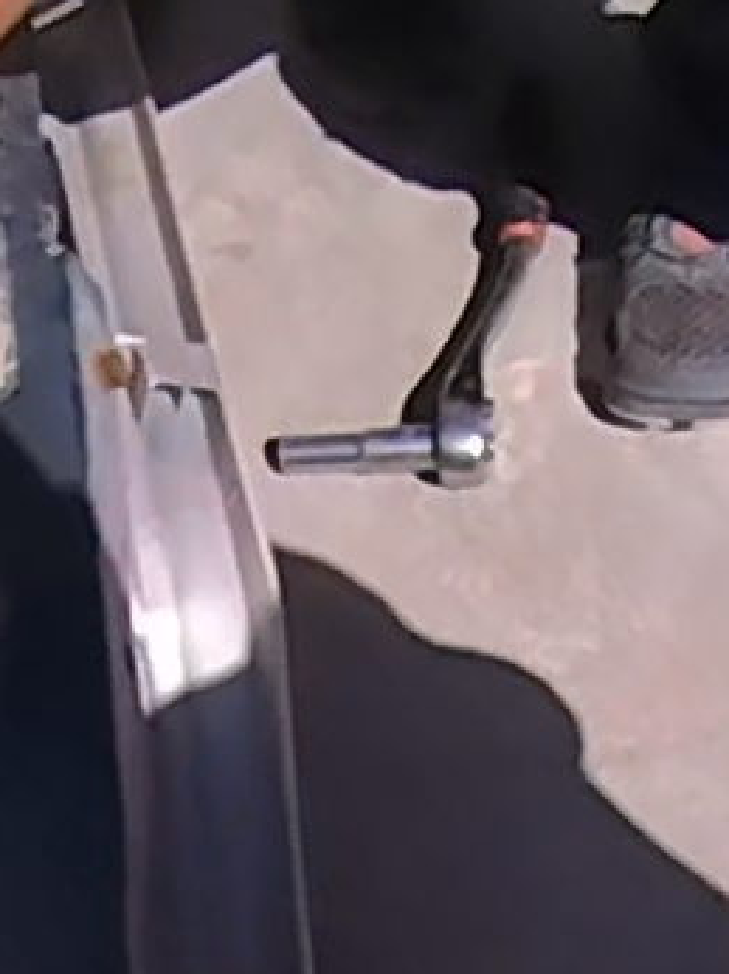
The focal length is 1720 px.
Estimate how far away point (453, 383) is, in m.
0.848
